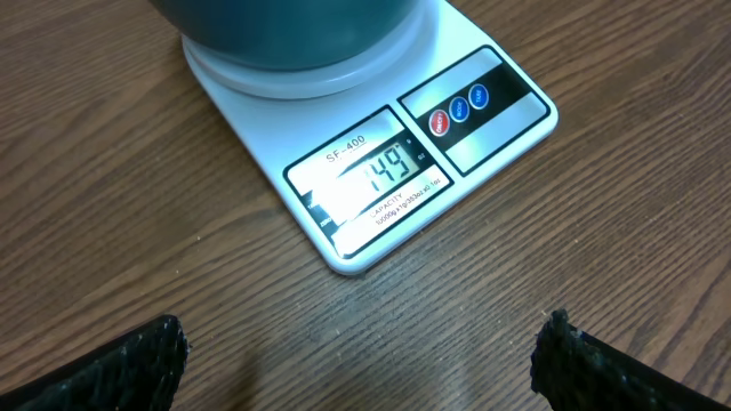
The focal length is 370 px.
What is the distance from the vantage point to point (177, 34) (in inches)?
9.84

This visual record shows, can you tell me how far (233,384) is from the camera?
163 mm

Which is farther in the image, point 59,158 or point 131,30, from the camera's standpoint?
point 131,30

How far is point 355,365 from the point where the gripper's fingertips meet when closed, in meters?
0.080

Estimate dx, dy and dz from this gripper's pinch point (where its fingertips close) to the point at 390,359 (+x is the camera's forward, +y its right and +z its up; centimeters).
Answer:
(7.2, 1.1, -3.5)

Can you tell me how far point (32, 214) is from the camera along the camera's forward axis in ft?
0.651

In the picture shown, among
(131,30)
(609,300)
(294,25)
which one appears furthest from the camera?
(131,30)

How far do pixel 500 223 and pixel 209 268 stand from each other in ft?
0.491

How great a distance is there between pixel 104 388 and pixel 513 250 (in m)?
0.170

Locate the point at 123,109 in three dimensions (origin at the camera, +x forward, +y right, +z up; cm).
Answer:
(22.6, -15.0, 6.0)

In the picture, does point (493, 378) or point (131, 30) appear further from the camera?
point (131, 30)

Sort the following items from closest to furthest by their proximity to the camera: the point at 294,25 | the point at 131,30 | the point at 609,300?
the point at 294,25 < the point at 609,300 < the point at 131,30

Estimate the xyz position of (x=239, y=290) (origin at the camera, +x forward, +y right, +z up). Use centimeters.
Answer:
(18.0, -6.2, -4.1)

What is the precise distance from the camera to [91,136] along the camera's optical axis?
0.218 metres

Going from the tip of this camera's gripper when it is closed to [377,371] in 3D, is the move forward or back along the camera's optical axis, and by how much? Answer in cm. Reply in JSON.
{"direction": "forward", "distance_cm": 7.0}

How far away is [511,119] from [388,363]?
0.456 ft

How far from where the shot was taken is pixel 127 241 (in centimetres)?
19.1

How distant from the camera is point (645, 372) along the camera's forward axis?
0.066 meters

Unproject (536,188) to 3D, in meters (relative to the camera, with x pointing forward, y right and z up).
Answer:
(0.199, 0.091, 0.010)

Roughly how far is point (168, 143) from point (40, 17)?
157 millimetres

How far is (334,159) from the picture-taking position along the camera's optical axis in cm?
18.7

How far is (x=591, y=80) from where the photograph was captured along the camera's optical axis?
22.8 centimetres

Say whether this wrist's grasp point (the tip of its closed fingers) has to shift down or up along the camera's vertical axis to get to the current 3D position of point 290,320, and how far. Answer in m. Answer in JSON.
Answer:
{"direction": "down", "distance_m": 0.020}

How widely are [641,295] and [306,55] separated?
0.195 metres

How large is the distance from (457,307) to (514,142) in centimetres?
9.1

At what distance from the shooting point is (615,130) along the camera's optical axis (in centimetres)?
21.3

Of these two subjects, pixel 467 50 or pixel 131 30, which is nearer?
pixel 467 50
